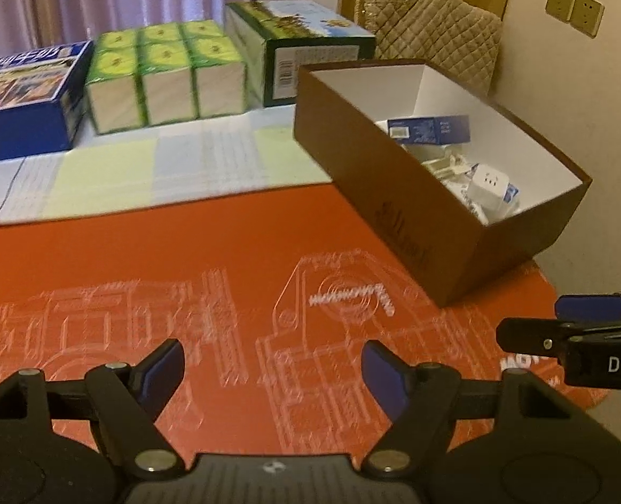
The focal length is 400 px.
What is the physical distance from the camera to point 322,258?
1.401 ft

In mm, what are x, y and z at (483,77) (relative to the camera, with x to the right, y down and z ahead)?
(468, -458, 917)

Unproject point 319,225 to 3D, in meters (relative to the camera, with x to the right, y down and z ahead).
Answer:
(0.010, -0.030, 0.461)

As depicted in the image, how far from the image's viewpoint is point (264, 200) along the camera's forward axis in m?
0.48

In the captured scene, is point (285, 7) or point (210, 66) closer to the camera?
point (210, 66)

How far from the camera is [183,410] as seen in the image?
292 millimetres

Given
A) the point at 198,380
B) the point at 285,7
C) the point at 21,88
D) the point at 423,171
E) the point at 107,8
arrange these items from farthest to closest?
the point at 107,8
the point at 285,7
the point at 21,88
the point at 423,171
the point at 198,380

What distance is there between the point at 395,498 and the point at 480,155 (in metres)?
0.60

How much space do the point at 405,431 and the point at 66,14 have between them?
171.2cm

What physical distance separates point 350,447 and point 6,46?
5.878 feet

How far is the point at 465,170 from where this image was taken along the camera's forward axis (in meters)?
0.52

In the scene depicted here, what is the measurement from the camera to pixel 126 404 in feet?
0.24

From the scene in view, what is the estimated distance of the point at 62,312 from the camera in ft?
1.10

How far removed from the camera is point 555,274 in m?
0.95

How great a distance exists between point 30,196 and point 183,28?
1.427 feet

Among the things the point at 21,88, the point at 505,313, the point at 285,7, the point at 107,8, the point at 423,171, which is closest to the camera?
the point at 423,171

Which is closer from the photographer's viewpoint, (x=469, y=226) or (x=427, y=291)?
(x=469, y=226)

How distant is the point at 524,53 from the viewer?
862 millimetres

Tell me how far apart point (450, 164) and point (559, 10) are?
0.67m

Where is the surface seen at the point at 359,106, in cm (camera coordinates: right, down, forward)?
(7.9, -22.7, 59.6)

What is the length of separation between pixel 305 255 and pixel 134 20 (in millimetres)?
1419

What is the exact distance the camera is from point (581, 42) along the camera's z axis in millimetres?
688
